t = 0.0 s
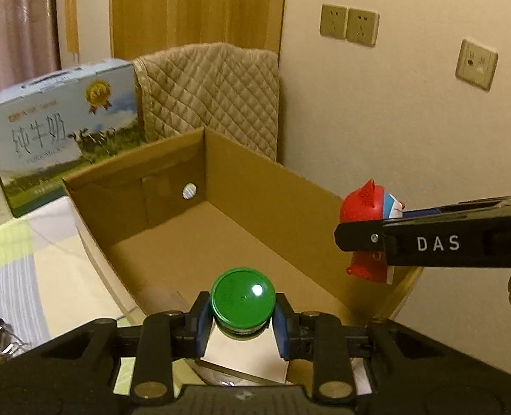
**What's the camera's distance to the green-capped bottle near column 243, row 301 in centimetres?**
I'd say 13.8 cm.

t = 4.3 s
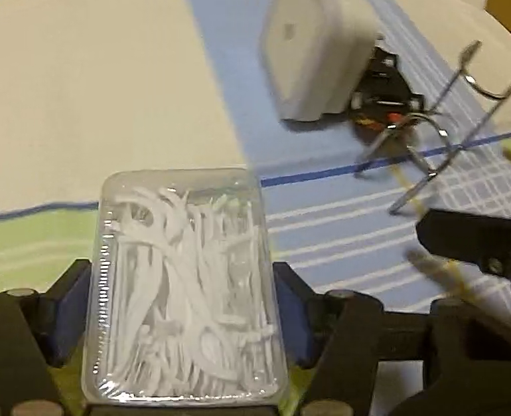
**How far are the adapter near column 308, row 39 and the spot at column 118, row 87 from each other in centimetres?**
Roughly 9.5 cm in a straight line.

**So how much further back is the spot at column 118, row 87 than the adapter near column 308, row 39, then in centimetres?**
3.2 cm farther.

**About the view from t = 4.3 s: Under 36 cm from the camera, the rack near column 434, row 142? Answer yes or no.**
Yes

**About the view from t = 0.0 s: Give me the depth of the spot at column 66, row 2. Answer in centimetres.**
Looks like 70.9 cm.

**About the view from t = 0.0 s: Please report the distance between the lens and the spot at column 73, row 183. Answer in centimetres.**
The spot at column 73, row 183 sits about 32.3 cm away.

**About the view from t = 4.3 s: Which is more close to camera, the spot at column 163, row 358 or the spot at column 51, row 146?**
The spot at column 163, row 358 is nearer the lens.

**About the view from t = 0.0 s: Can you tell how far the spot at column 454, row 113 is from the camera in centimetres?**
About 57.9 cm from the camera.

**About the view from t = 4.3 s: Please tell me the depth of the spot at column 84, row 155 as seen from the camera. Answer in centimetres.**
Roughly 20.1 cm.

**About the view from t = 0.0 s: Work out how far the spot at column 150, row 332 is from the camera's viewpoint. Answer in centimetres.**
It's roughly 8.8 cm from the lens.

